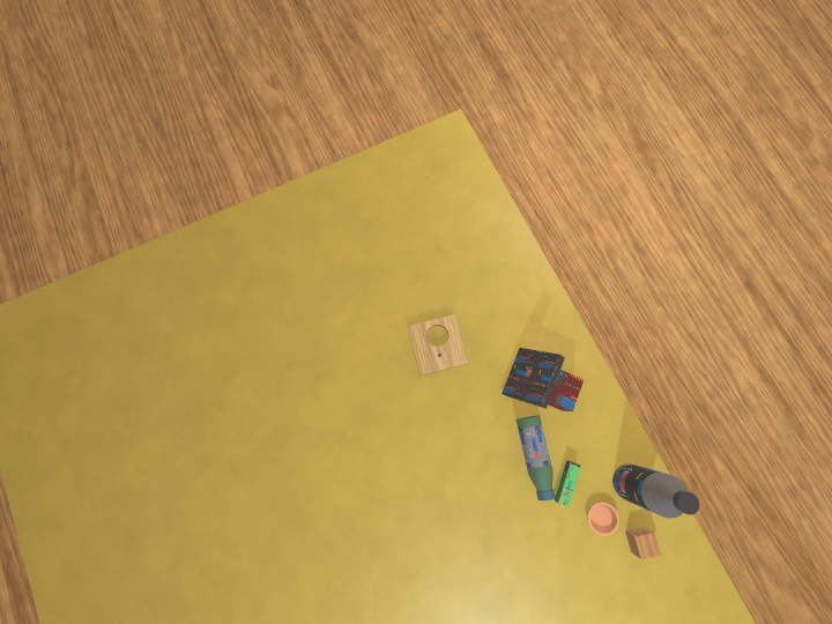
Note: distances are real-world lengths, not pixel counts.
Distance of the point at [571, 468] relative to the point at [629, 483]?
92 mm.
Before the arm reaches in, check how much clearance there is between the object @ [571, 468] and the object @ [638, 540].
113 mm.
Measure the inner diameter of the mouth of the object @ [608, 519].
46 mm.
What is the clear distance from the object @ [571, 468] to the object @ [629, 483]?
68 mm.
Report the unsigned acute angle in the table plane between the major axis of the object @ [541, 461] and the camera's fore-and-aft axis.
10 deg.
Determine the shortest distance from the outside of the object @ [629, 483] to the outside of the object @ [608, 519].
24 mm.
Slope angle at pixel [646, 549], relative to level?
1 deg.
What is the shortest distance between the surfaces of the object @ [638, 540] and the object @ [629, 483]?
44 mm.
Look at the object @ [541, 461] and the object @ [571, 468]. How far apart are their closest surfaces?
8 mm.
